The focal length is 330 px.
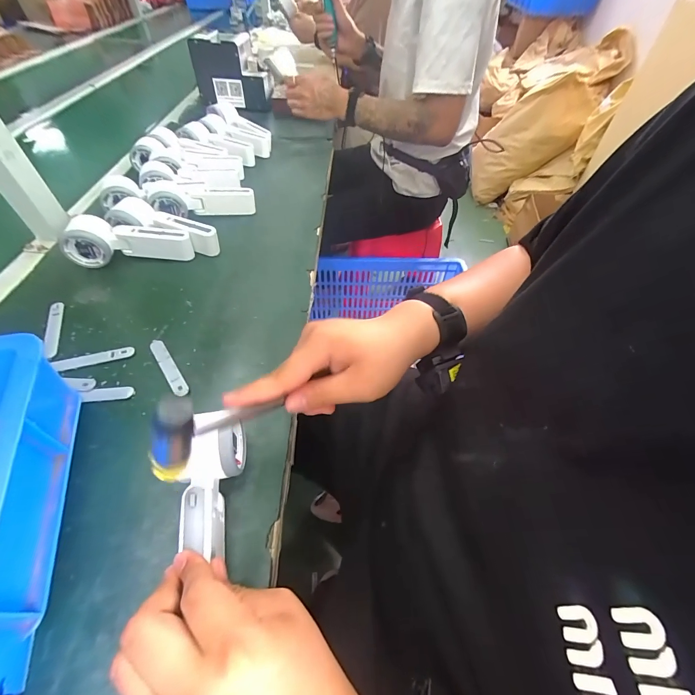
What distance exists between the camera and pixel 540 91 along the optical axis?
1671 mm

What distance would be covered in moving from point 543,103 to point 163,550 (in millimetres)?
2326

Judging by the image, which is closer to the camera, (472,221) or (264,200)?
(264,200)

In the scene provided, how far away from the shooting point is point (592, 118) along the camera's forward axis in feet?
5.180

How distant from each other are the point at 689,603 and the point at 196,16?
2704mm

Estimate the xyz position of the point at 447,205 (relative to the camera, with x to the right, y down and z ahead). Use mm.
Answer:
(318, -453, 1058)

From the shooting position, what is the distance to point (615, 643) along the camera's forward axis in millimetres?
146

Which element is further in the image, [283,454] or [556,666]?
[283,454]

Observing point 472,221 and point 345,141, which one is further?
point 472,221

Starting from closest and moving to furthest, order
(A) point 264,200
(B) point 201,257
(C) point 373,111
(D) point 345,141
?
(B) point 201,257 → (A) point 264,200 → (C) point 373,111 → (D) point 345,141

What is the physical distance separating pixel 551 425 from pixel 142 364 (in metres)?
0.413

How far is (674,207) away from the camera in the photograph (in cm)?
19.0

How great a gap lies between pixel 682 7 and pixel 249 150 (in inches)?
59.74

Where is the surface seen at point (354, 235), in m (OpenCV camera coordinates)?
(0.023, -0.347, 1.035)

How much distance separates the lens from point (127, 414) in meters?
0.350

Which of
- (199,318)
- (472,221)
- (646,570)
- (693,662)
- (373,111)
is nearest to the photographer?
(693,662)

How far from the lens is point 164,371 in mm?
382

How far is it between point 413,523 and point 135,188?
637 millimetres

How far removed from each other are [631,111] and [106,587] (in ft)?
6.608

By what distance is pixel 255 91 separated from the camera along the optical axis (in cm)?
88.1

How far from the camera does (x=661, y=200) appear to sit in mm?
198

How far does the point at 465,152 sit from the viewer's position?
36.50 inches

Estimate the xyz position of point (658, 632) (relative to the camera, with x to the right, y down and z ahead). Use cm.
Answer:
(12.8, 11.7, 13.7)
